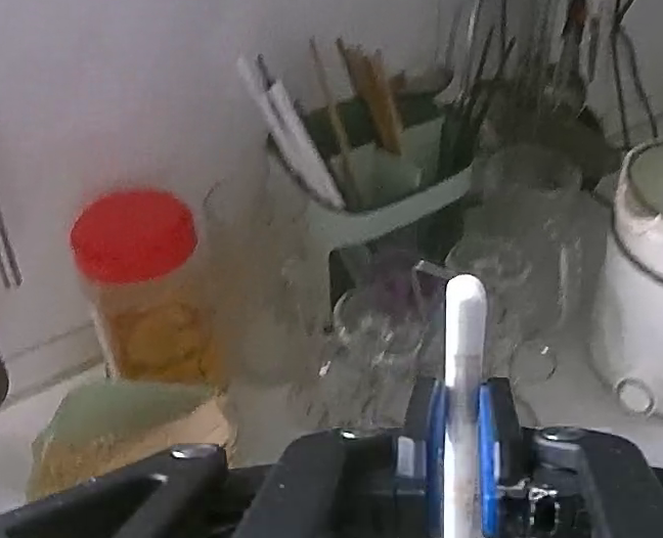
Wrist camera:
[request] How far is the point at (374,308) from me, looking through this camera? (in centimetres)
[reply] 51.4 centimetres.
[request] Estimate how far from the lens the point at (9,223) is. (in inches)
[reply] 21.1 inches.
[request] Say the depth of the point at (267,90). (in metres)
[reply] 0.512 metres.
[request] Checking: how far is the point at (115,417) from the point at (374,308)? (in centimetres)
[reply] 21.1 centimetres.
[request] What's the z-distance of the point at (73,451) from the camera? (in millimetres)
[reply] 512 millimetres.
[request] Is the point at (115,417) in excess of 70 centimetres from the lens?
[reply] No.
